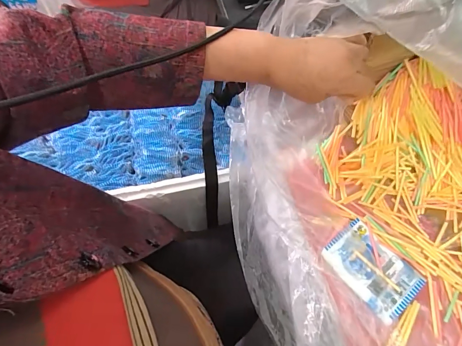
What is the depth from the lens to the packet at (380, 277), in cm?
36.9
